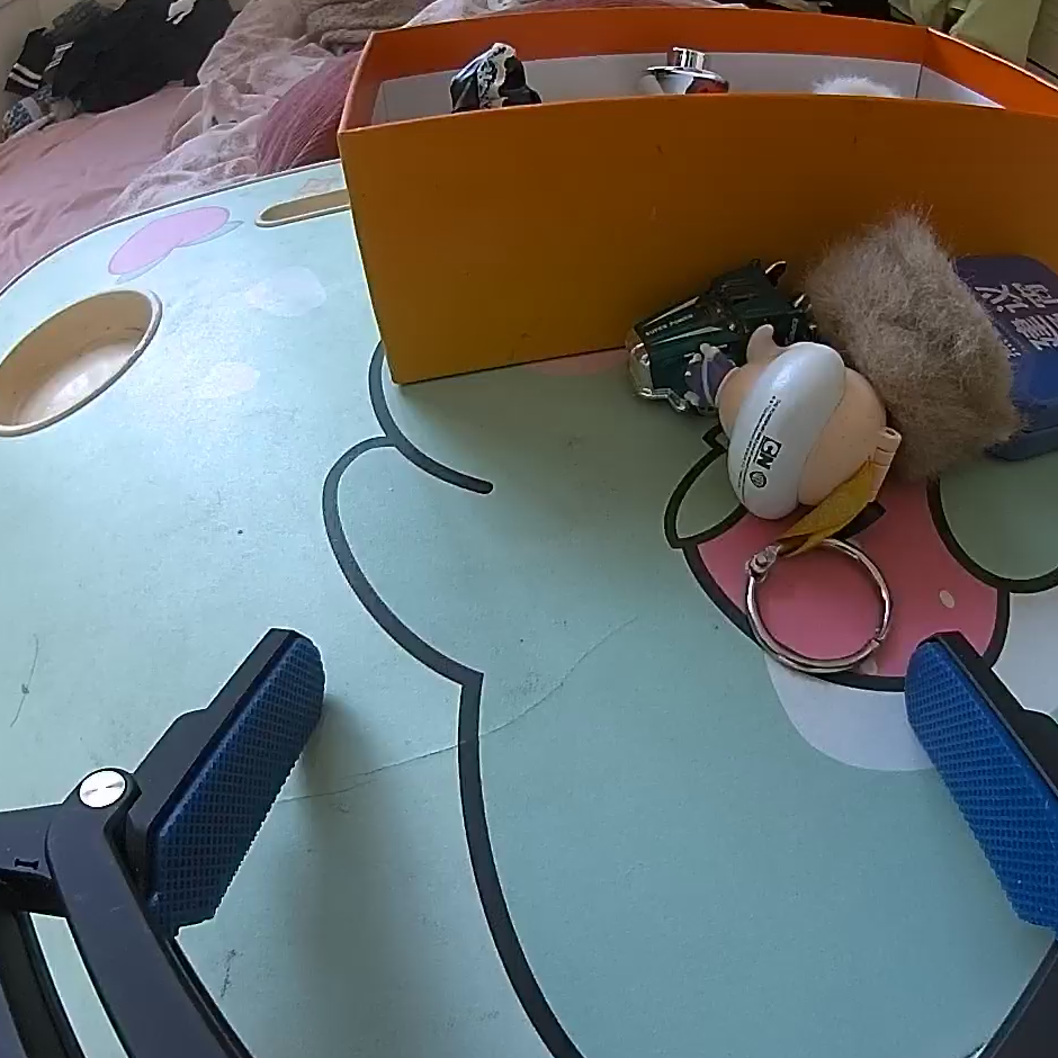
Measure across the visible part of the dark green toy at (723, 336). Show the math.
Real size ≈ 4.2 cm
Endpoints: (636, 387), (791, 298)
Apparent size = sqrt((791 - 636)^2 + (387 - 298)^2) = 179 px
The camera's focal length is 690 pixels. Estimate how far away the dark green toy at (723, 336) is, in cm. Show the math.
Depth = focal length * real size / apparent size = 690 * 4.2 / 179 = 16.2 cm
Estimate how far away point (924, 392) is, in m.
0.126
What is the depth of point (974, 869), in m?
0.087
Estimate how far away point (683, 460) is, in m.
0.154
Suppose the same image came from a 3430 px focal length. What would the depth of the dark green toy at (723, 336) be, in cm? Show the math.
Depth = focal length * real size / apparent size = 3430 * 4.2 / 179 = 80.5 cm
